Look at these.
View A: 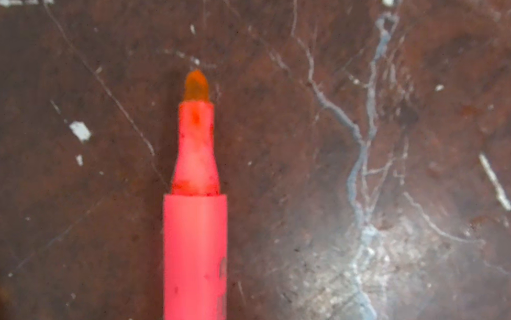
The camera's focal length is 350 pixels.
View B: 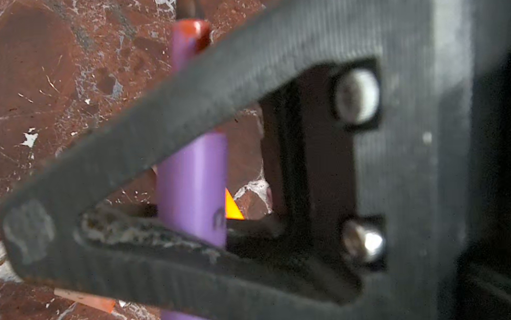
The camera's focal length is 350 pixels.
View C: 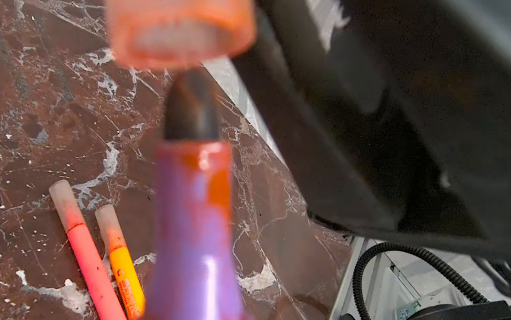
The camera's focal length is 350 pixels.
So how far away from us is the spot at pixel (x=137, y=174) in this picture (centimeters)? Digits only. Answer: 32.3
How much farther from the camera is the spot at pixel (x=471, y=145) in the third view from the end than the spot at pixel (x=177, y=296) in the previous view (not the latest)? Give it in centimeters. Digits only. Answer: 3.9
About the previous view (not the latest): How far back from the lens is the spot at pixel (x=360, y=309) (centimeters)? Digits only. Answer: 6.1
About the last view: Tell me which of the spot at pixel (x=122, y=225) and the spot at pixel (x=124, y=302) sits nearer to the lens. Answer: spot at pixel (x=124, y=302)
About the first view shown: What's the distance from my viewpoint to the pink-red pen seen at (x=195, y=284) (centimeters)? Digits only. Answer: 7.6
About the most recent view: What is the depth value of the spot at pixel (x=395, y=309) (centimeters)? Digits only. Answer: 51.5
